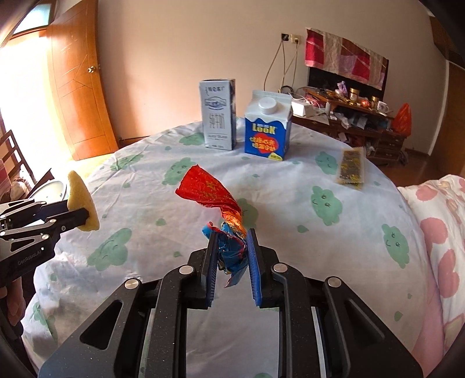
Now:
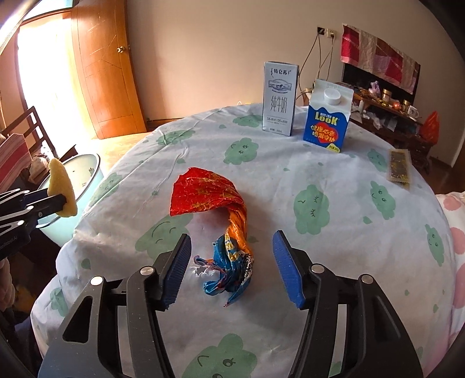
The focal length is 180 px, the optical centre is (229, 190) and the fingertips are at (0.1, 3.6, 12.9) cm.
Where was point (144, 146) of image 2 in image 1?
[100, 173]
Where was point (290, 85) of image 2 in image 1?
[225, 101]
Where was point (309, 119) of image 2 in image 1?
[248, 132]
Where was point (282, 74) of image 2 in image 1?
[217, 91]
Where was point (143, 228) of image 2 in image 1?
[94, 246]
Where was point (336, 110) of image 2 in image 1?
[272, 118]
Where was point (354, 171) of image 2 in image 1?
[295, 179]
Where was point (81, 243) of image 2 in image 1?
[50, 260]
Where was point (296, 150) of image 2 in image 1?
[233, 164]
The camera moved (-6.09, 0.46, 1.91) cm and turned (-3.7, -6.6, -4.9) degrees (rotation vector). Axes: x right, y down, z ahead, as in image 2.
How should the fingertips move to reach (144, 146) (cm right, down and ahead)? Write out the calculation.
Match in image 1: (100, 173)
Lens distortion: too large to triangulate
Estimated depth ≈ 27.9 cm
Right of the camera ≈ -14.7 cm
Down from the camera ≈ -7.6 cm
Offset = (right, down, depth) - fingertips = (-14.7, -7.6, 27.9) - (0.1, 3.6, 12.9) = (-14.8, -11.2, 15.0) cm
Between the fingers? no
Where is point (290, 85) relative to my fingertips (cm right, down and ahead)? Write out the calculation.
Match in image 1: (225, 101)
Lens distortion: too large to triangulate
Estimated depth ≈ 24.0 cm
Right of the camera ≈ 9.7 cm
Down from the camera ≈ -16.9 cm
Offset = (right, down, depth) - fingertips = (9.7, -16.9, 24.0) - (0.1, 3.6, 12.9) = (9.6, -20.5, 11.1) cm
Between the fingers? no
